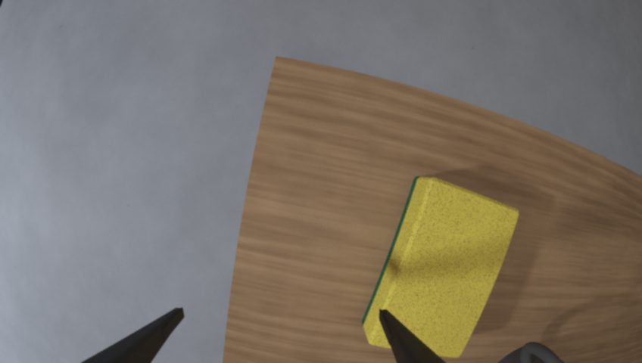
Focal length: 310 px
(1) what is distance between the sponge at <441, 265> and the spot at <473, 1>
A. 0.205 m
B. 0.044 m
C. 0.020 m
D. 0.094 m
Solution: A
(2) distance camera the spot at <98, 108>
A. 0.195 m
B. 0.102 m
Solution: A
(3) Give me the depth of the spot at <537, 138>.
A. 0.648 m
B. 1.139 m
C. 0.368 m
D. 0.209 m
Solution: D
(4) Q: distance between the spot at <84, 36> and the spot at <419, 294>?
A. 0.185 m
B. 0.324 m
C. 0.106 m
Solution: B
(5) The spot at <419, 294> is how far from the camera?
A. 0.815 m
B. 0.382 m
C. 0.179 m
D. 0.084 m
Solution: C
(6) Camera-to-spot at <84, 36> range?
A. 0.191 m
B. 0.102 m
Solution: A
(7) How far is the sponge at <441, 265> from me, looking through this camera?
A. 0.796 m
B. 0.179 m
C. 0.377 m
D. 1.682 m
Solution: B
